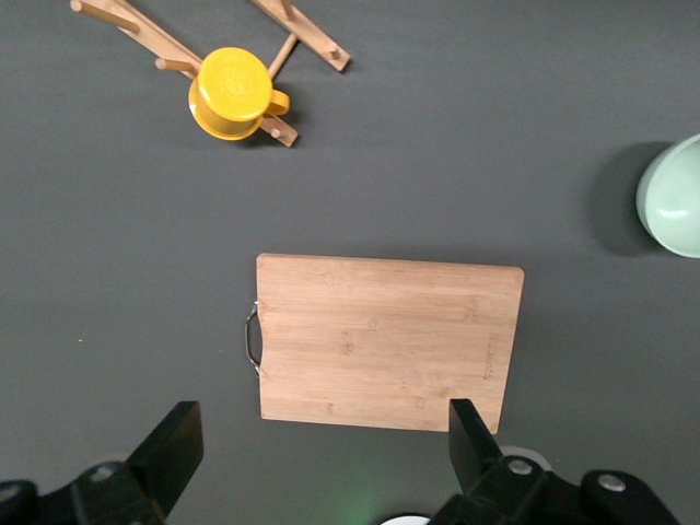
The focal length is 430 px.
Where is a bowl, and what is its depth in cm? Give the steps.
Position in the image: (669, 185)
Edge pixels: (668, 149), (668, 248)
Span in the image = 248 - 149 = 99 px
Physical span ≈ 11.0 cm
Depth = focal length · physical span / span in the image = 430 · 11.0 / 99 = 47.8 cm
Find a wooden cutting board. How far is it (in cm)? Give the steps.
Position in the image: (373, 341)
Edge pixels: (262, 337), (511, 350)
Span in the image = √((511 - 262)² + (350 - 337)²) = 249 px
Physical span ≈ 32.5 cm
Depth = focal length · physical span / span in the image = 430 · 32.5 / 249 = 56.1 cm
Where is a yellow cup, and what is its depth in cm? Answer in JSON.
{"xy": [232, 93], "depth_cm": 38.5}
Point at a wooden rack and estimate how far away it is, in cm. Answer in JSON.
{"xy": [186, 57], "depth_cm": 42.7}
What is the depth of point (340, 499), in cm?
64.2
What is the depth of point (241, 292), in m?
0.553
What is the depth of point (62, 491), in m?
0.107
